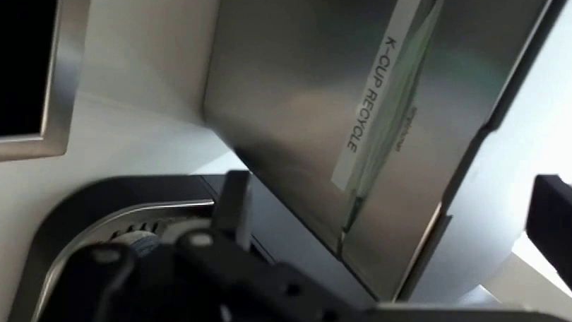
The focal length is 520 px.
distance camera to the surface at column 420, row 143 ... 25cm.
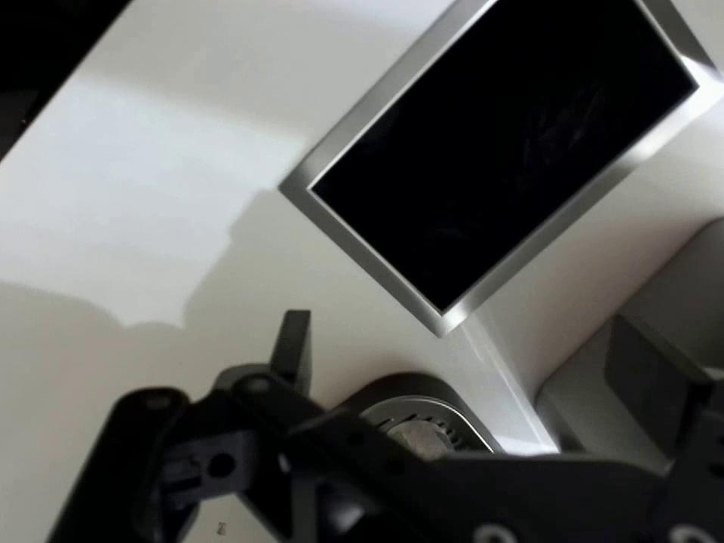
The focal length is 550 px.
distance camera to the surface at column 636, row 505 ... 9cm.
